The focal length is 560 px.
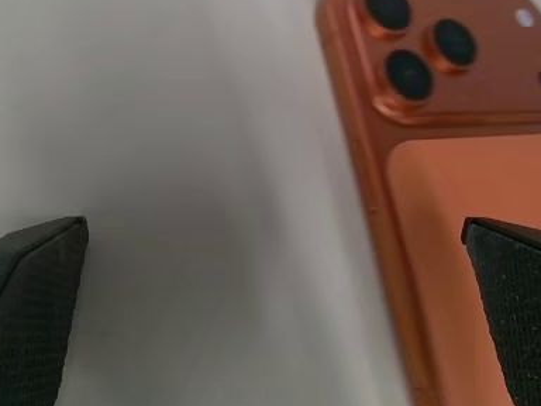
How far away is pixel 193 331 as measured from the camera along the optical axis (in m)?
0.10

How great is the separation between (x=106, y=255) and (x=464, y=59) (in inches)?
3.77

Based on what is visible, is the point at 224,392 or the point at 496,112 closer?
the point at 224,392

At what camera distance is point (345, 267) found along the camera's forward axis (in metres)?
0.12

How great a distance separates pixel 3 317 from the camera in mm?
64

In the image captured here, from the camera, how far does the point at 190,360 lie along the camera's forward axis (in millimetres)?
102

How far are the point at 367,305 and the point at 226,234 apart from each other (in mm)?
36

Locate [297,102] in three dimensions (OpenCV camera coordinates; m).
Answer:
(0.006, -0.024, 0.132)

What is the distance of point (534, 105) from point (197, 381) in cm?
11.0

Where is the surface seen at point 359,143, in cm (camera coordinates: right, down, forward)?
(2.0, -1.3, 12.6)

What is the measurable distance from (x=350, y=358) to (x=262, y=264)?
0.03m

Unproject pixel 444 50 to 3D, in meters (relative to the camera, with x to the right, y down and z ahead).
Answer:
(0.041, -0.036, 0.134)

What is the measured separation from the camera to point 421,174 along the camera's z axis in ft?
0.42

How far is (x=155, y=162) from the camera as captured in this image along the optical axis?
110 mm

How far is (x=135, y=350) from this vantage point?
98 millimetres

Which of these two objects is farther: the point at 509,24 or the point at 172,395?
the point at 509,24

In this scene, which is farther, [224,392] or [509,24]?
[509,24]

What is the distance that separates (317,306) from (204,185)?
35 mm

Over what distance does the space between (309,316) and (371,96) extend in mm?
51

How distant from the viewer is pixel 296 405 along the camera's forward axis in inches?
4.34

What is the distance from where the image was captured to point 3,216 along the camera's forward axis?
0.311 ft
